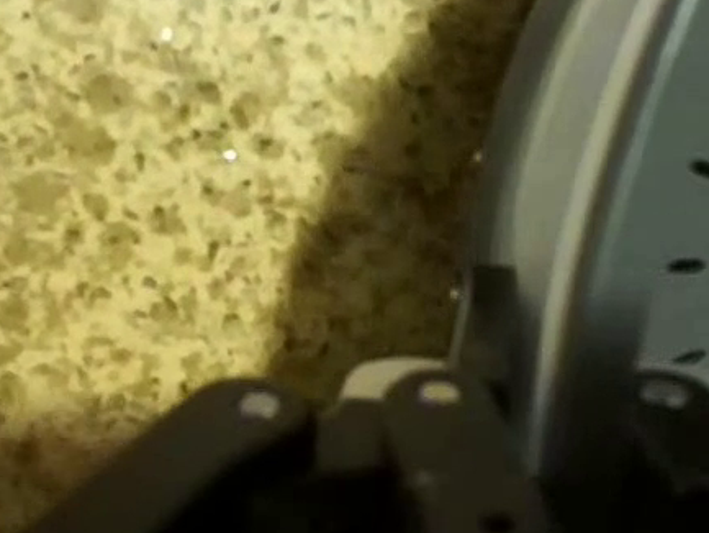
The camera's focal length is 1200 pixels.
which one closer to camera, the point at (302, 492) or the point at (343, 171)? Pretty sure it's the point at (302, 492).
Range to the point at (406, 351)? Estimated at 21.8 centimetres.
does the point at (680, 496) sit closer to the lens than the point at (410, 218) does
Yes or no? yes
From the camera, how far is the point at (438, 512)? Looks like 10.2 centimetres.
